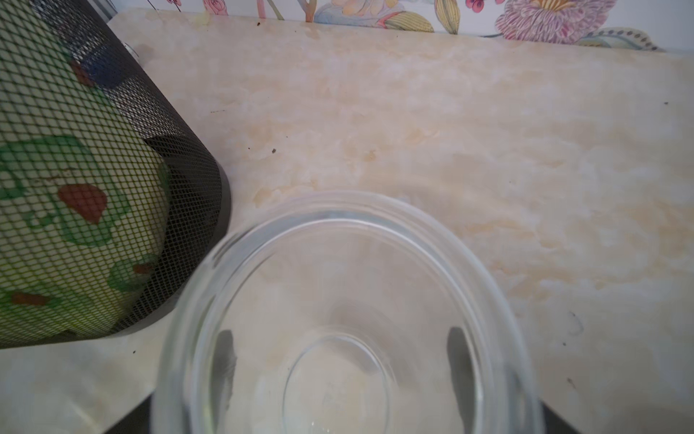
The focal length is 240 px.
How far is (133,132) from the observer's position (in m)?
0.17

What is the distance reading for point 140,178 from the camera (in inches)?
6.90

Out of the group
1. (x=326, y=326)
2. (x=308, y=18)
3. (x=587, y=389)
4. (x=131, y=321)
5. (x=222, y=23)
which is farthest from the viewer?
(x=222, y=23)

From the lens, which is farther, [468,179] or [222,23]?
[222,23]

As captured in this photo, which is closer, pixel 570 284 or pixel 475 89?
pixel 570 284

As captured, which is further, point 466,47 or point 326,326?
point 466,47

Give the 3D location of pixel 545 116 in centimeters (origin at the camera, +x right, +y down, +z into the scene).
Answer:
(19.7, -8.1, 23.0)

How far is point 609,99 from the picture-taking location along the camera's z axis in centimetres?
22.8

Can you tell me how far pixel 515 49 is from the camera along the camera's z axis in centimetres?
27.0

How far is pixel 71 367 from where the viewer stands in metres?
0.20

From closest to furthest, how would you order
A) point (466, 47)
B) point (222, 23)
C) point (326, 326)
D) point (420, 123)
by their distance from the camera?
point (326, 326) → point (420, 123) → point (466, 47) → point (222, 23)

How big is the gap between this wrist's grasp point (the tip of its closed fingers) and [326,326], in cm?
3.3

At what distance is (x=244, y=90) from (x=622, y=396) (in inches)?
16.24

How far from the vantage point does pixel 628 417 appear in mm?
140

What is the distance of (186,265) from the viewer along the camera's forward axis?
209mm

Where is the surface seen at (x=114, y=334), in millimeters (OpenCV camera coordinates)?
(-186, 98, 200)

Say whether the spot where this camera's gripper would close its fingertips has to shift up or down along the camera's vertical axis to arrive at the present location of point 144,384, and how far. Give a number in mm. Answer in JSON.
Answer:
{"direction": "down", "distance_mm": 75}

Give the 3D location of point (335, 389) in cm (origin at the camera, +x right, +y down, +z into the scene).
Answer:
(-0.2, 11.1, 15.9)

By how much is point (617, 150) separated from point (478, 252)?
152 mm

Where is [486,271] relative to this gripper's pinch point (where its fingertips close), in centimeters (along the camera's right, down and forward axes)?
(11.0, -0.6, 8.6)

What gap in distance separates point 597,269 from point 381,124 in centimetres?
20.3

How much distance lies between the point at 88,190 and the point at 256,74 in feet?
0.79

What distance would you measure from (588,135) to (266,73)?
1.143 feet

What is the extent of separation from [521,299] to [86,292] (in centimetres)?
29.0

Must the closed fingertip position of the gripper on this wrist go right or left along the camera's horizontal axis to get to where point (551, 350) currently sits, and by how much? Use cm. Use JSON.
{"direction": "right", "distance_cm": 13.7}

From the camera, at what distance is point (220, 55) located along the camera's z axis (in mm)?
349

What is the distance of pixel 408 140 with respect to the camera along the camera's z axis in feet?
0.79
